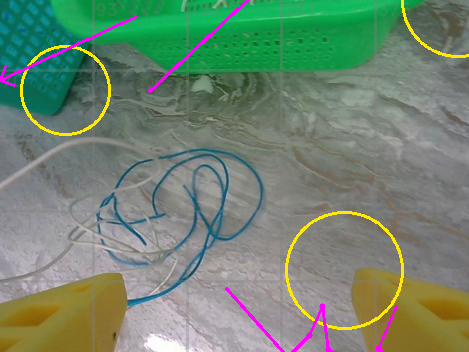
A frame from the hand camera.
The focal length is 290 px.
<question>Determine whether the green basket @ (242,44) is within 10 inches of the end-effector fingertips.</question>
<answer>Yep</answer>
